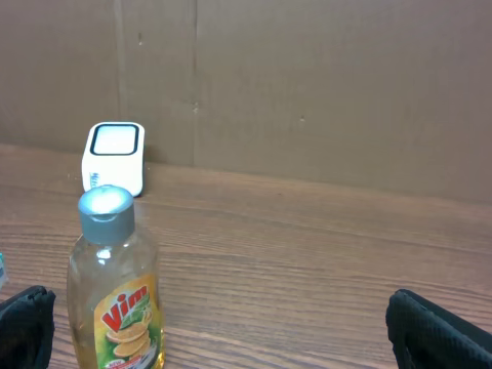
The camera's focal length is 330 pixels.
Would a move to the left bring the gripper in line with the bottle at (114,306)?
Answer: yes
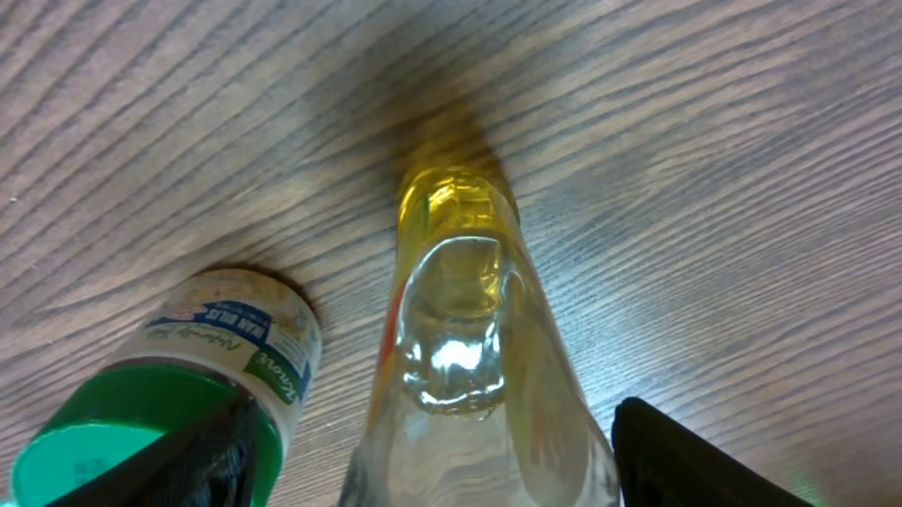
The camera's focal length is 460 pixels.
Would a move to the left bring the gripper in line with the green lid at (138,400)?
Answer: yes
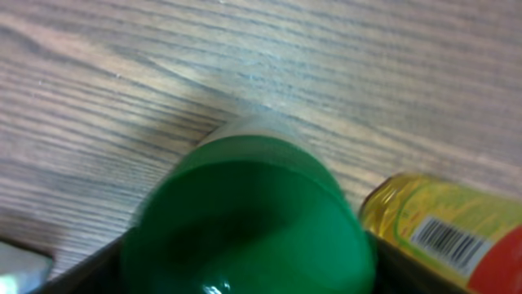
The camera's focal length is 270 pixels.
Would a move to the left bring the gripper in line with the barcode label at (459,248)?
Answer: no
